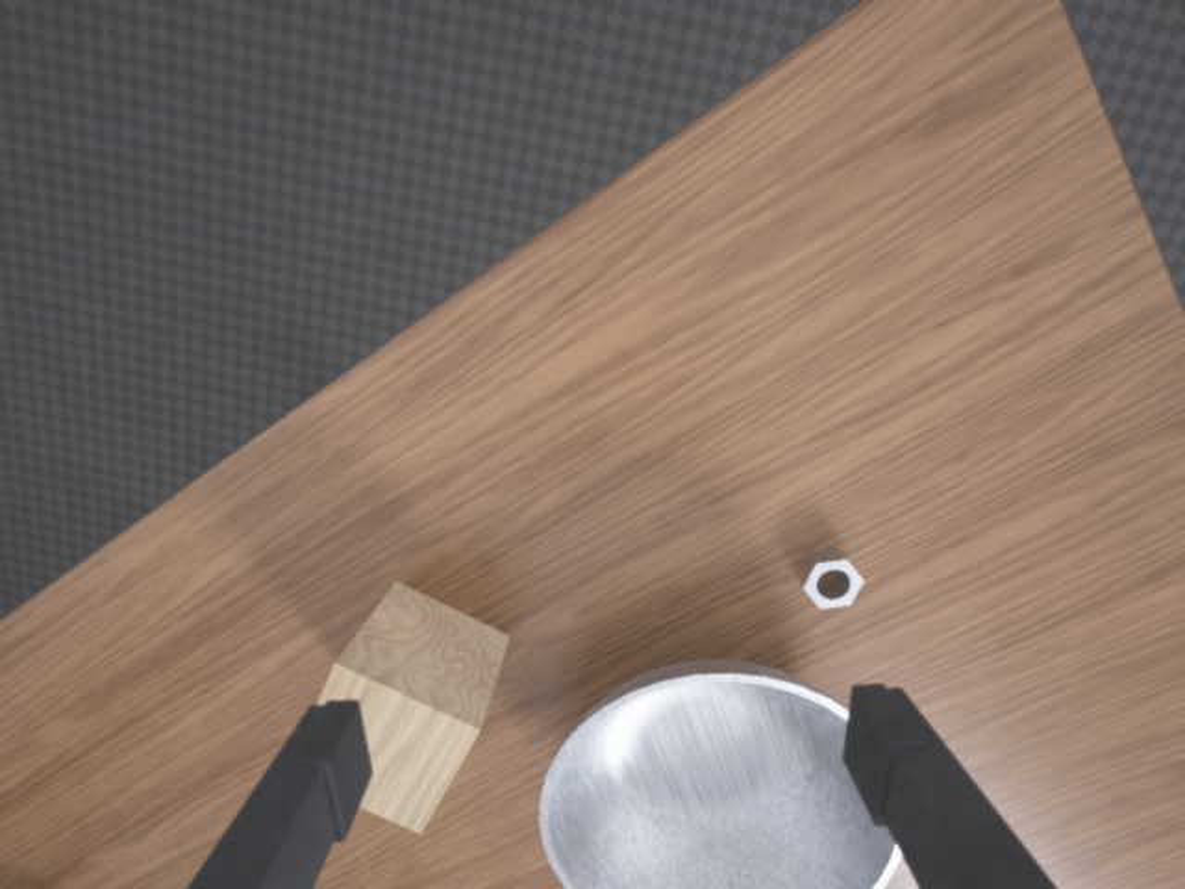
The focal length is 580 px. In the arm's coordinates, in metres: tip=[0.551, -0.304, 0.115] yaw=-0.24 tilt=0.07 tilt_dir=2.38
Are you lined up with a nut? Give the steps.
Nut: at (835, 589)
Where the gripper would land: (615, 519)
Error right in the image ~ 0.084 m
Error up in the image ~ -0.029 m
Image right, in the arm's axes = (cos(yaw), sin(yaw)) = (cos(-0.24), sin(-0.24)) = (0.971, -0.238)
Image up, in the arm's axes = (-sin(yaw), cos(yaw)) = (0.238, 0.971)
Move = error right * image right + error up * image up = 0.084 * (0.971, -0.238) + (-0.029) * (0.238, 0.971) = (0.075, -0.048) m
Target = tip + move = (0.551, -0.304) + (0.075, -0.048) = (0.626, -0.352) m
Length of the move = sqrt(0.075**2 + (-0.048)**2) = 0.089 m
Lined up (within 0.02 m)? 0.089 >= 0.02, so no
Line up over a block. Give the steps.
Block: at (417, 697)
Where the gripper would land: (615, 519)
Error right in the image ~ -0.066 m
Error up in the image ~ -0.041 m
Image right, in the arm's axes = (cos(yaw), sin(yaw)) = (cos(-0.24), sin(-0.24)) = (0.971, -0.238)
Image up, in the arm's axes = (-sin(yaw), cos(yaw)) = (0.238, 0.971)
Move = error right * image right + error up * image up = -0.066 * (0.971, -0.238) + (-0.041) * (0.238, 0.971) = (-0.074, -0.024) m
Target = tip + move = (0.551, -0.304) + (-0.074, -0.024) = (0.477, -0.328) m
Length of the move = sqrt((-0.074)**2 + (-0.024)**2) = 0.078 m
Lined up before moving (within 0.02 m)? 0.078 >= 0.02, so no
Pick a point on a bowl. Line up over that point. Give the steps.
Bowl: at (711, 788)
Where the gripper would land: (615, 519)
Error right in the image ~ 0.038 m
Error up in the image ~ -0.127 m
Image right, in the arm's axes = (cos(yaw), sin(yaw)) = (cos(-0.24), sin(-0.24)) = (0.971, -0.238)
Image up, in the arm's axes = (-sin(yaw), cos(yaw)) = (0.238, 0.971)
Move = error right * image right + error up * image up = 0.038 * (0.971, -0.238) + (-0.127) * (0.238, 0.971) = (0.007, -0.132) m
Target = tip + move = (0.551, -0.304) + (0.007, -0.132) = (0.558, -0.436) m
Length of the move = sqrt(0.007**2 + (-0.132)**2) = 0.132 m
Lined up before moving (within 0.02 m)? 0.132 >= 0.02, so no
